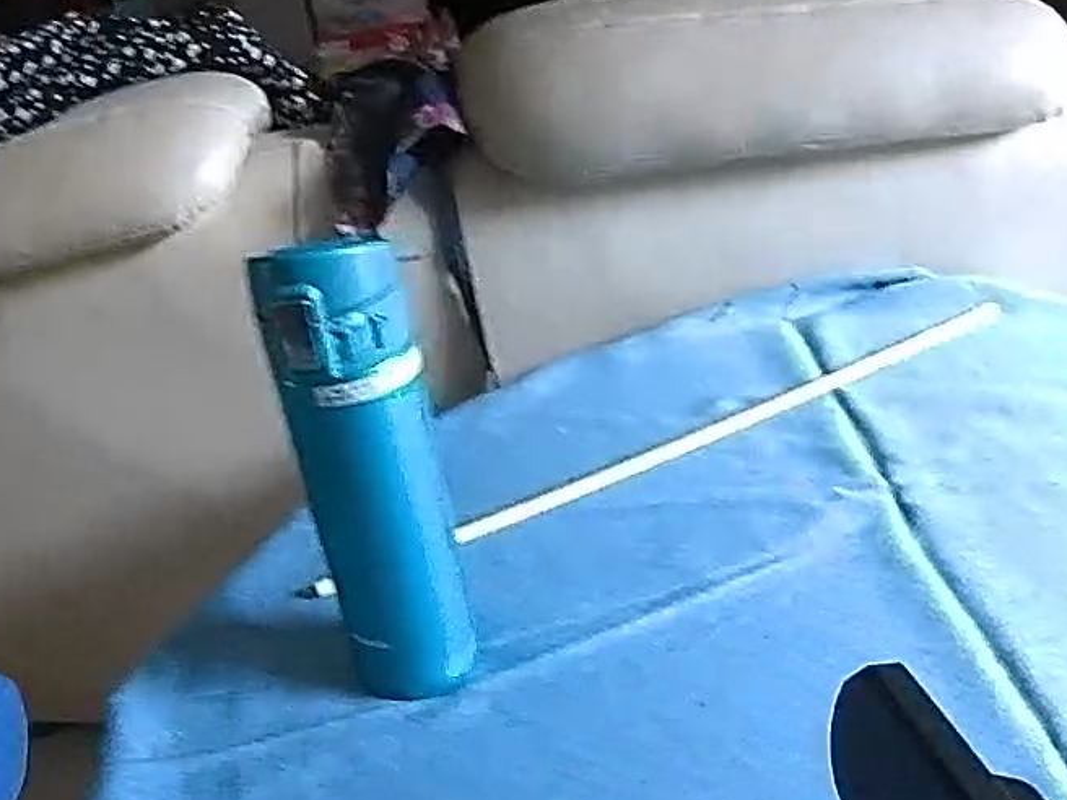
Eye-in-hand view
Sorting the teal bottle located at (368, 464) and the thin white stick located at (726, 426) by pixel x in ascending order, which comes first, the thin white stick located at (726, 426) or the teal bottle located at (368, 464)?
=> the teal bottle
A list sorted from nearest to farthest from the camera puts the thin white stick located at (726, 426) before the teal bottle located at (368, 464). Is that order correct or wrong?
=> wrong
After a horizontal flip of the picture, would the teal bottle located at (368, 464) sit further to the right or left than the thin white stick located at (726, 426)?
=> right
